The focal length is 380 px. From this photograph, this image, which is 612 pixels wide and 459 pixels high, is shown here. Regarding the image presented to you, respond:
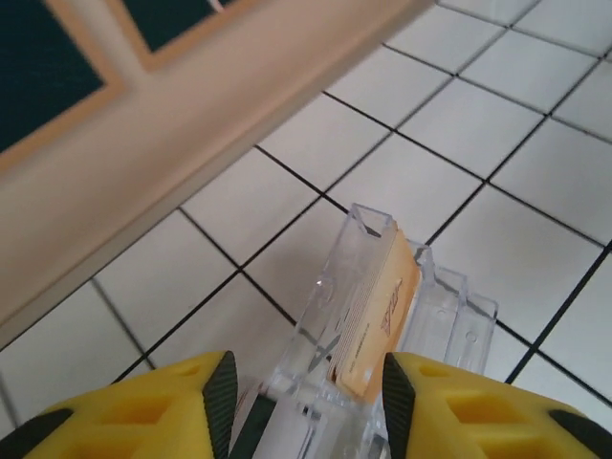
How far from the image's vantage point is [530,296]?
0.269m

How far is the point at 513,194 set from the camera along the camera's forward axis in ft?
1.026

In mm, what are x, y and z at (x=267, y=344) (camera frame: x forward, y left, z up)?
(283, 28, -85)

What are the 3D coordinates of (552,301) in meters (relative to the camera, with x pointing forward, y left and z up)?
(0.265, -0.175, -0.049)

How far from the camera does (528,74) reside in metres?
0.379

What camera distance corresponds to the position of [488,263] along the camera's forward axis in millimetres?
286

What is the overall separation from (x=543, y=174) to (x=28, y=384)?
1.495 feet

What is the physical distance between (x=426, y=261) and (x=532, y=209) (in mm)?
137

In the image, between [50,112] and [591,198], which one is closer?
[50,112]

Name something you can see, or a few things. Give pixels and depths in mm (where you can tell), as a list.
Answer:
- clear tray (449, 306)
- wall (144, 191): 369 mm

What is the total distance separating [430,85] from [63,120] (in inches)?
13.42

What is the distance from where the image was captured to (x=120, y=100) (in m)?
0.308

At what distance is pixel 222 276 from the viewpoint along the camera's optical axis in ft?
1.044

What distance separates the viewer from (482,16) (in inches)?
17.25

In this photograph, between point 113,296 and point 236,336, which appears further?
point 113,296

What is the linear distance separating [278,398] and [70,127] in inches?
10.40

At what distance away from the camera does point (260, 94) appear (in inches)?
15.86
